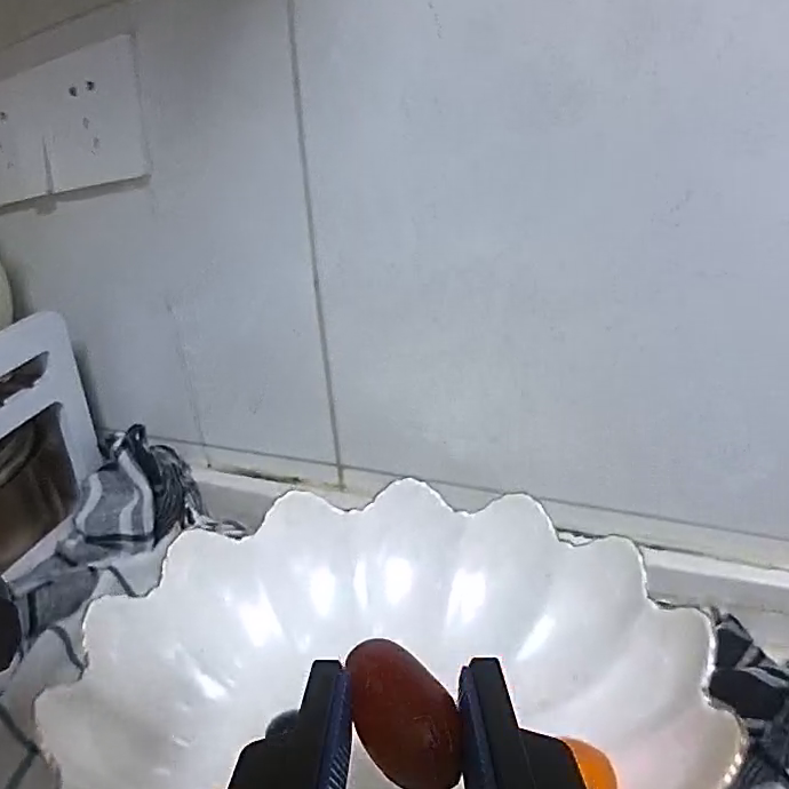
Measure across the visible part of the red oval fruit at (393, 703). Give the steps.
True span ≈ 3.0 cm
Endpoints: (353, 649), (454, 786)
Apparent span = √((454 - 353)² + (786 - 649)²) = 170 px
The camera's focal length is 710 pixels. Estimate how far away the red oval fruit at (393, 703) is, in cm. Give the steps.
Depth = focal length × true span / apparent span = 710 × 3.0 / 170 = 12.5 cm
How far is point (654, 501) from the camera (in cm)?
35.4
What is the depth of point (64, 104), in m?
0.355
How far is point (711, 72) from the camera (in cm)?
23.5
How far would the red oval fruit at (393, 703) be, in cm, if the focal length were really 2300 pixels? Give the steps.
Depth = focal length × true span / apparent span = 2300 × 3.0 / 170 = 40.6 cm
